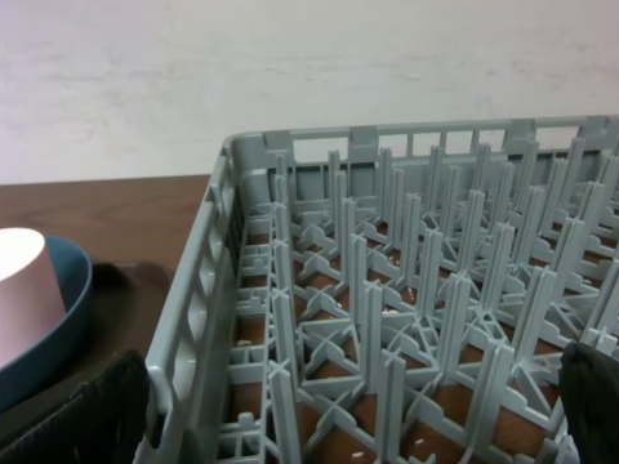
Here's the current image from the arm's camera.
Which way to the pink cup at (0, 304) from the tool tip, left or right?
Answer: Left
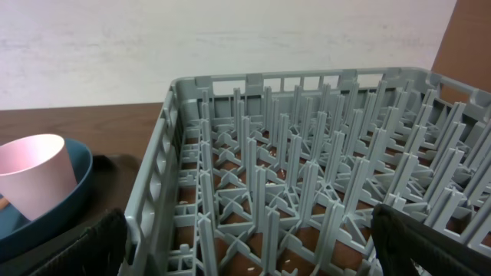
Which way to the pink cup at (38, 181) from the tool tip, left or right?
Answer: Left
